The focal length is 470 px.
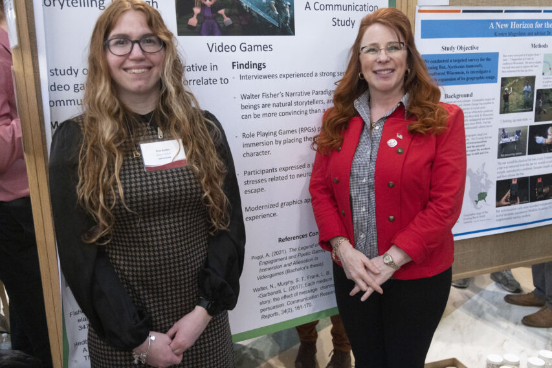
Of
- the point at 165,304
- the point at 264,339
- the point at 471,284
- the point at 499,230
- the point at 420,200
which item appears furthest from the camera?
the point at 471,284

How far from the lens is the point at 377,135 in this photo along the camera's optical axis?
167 centimetres

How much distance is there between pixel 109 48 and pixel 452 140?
3.75 feet

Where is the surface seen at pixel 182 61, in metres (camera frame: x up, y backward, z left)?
(0.44, -1.65, 0.34)

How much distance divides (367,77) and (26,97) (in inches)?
45.9

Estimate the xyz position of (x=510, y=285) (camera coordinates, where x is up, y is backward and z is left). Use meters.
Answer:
(-0.82, -3.83, -1.89)

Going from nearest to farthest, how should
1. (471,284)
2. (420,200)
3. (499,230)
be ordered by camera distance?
(420,200)
(499,230)
(471,284)

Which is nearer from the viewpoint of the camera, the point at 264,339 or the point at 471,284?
the point at 264,339

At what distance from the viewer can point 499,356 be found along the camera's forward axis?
271 cm

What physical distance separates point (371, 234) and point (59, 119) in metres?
1.15

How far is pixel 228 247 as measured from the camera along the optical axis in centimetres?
141

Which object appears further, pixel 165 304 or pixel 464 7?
pixel 464 7

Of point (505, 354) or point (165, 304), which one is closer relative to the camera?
point (165, 304)

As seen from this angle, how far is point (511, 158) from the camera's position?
2.38 metres

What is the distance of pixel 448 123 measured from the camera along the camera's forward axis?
1.62 metres

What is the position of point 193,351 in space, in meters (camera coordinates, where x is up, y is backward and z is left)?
(-0.51, -1.42, 0.25)

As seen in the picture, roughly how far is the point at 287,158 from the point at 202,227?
25.9 inches

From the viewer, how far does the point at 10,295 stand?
1.92 meters

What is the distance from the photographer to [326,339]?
313cm

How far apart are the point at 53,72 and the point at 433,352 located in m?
2.68

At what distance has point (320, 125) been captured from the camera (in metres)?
2.01

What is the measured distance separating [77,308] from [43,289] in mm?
137

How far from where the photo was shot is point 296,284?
6.81 feet
